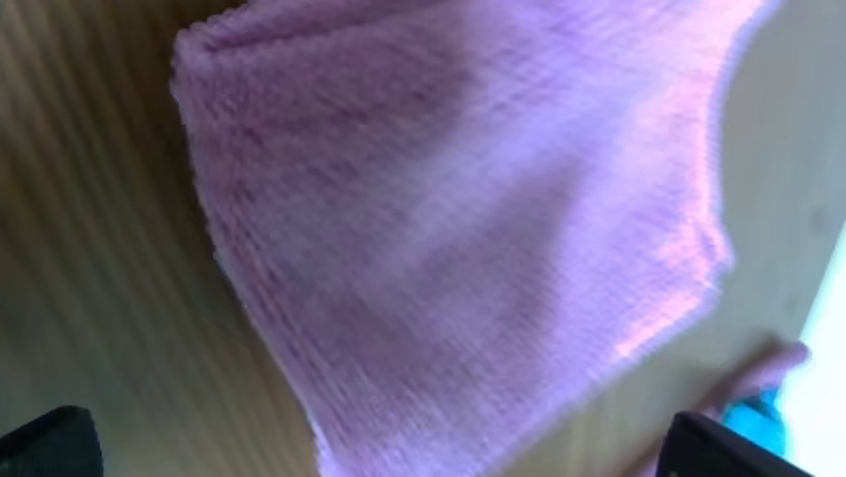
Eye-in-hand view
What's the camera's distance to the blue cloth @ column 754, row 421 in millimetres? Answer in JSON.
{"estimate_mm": 410}
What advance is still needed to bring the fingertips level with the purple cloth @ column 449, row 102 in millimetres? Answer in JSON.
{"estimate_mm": 40}
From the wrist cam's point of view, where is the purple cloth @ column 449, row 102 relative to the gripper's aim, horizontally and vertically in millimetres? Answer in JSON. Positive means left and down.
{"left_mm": -15, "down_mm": -43}
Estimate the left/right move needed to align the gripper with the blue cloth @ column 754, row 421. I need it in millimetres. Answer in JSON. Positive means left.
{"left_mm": -259}
